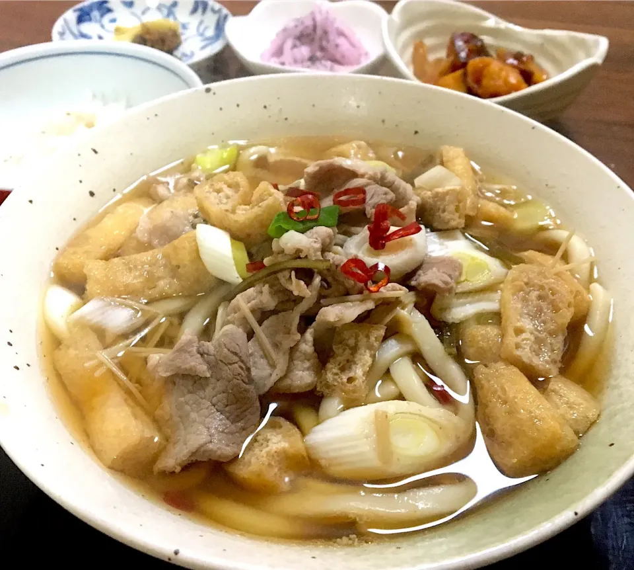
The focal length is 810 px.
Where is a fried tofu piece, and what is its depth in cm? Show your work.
Position in the image: (106, 407)
Edges: (67, 339), (143, 469)
Span in pixels = sqrt((143 - 67)^2 + (469 - 339)^2) = 151 px
Real span: about 4.4 cm
Depth = focal length * real span / span in pixels = 810 * 4.4 / 151 = 23.6 cm
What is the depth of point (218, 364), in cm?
23.6
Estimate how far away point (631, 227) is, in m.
0.263
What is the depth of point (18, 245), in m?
0.262
